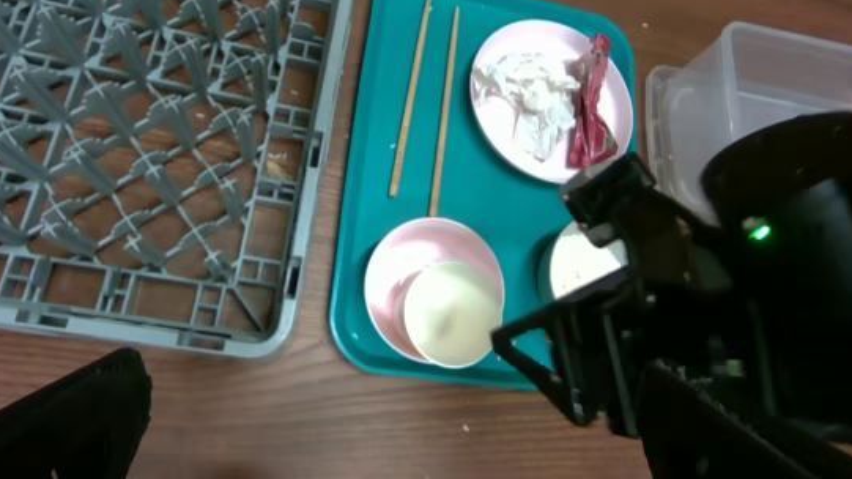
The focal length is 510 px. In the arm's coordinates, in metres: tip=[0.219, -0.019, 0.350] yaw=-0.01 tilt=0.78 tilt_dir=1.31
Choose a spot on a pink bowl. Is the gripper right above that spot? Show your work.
Pink bowl: pixel (430, 241)
Where the gripper would land: (291, 355)
Gap right in the image ≈ 0.109 m
Gap up in the image ≈ 0.095 m
Image right, in the arm's axes = (cos(yaw), sin(yaw)) = (cos(-0.01), sin(-0.01)) = (1.000, -0.010)
Image up, in the arm's axes = (-sin(yaw), cos(yaw)) = (0.010, 1.000)
Move = gap right × image right + gap up × image up = 0.109 × (1.000, -0.010) + 0.095 × (0.010, 1.000) = (0.110, 0.094) m
Target = tip + move = (0.219, -0.019) + (0.110, 0.094) = (0.329, 0.075) m
Length of the move = √(0.110² + 0.094²) = 0.145 m
Lined up (within 0.02 m)? 0.145 ≥ 0.02, so no
